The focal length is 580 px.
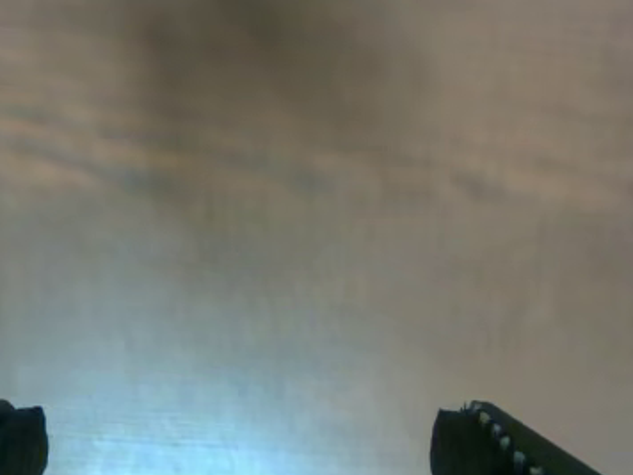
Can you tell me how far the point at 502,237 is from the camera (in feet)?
0.979

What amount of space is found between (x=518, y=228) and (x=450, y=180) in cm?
4.2

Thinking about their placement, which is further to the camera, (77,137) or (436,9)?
(436,9)

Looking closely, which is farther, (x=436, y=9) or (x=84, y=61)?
(x=436, y=9)

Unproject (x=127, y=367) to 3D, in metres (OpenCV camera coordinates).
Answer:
(-0.087, 0.060, 0.256)

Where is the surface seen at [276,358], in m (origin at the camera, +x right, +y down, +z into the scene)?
(-0.019, 0.057, 0.272)

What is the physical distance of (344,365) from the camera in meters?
0.279

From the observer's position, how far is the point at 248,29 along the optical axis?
0.274 metres

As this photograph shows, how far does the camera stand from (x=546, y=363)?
11.86 inches

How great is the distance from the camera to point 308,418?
0.900 feet

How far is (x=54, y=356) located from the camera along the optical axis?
0.249 m

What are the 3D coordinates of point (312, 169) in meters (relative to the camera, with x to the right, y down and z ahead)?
(-0.003, -0.032, 0.278)

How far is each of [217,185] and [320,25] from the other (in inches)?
3.67

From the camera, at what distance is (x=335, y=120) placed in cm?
28.2

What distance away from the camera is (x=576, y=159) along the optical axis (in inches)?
12.15

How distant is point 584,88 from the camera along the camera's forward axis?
311mm

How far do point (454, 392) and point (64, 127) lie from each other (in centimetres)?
22.4

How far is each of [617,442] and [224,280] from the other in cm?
21.3

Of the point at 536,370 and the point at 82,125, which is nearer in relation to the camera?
the point at 82,125

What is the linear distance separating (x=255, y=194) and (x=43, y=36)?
0.403 ft

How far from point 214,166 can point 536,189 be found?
0.527ft
